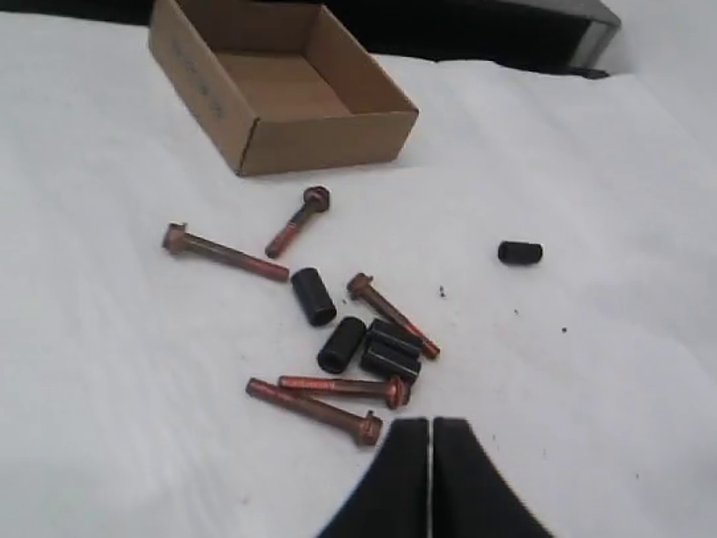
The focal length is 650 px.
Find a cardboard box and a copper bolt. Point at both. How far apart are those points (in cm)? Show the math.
Cardboard box: at (280, 85), depth: about 54.5 cm
Copper bolt: at (314, 198), depth: about 44.9 cm
Offset across the image: about 11.6 cm
Depth offset = 54.5 - 44.9 = 9.6 cm
Total distance = sqrt(offset across the image^2 + depth offset^2) = sqrt(11.6^2 + 9.6^2) = 15.1 cm
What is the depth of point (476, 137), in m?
0.64
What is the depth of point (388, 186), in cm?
51.7
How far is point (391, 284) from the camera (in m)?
0.44
